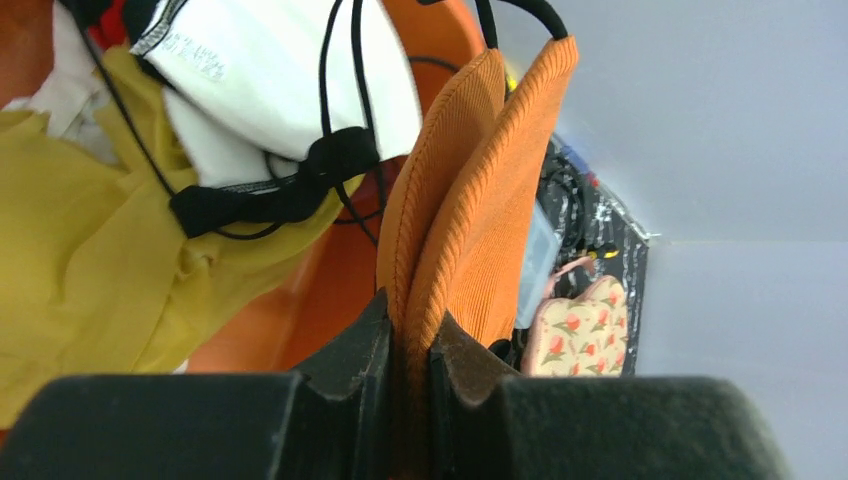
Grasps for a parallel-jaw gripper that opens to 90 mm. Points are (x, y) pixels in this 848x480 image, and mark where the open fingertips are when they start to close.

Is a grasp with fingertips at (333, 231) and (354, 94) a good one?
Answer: Yes

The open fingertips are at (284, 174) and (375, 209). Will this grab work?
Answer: No

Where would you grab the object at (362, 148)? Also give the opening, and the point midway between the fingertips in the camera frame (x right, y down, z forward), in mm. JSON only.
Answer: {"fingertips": [[290, 135], [378, 181]], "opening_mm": 55, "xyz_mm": [-42, -46, 233]}

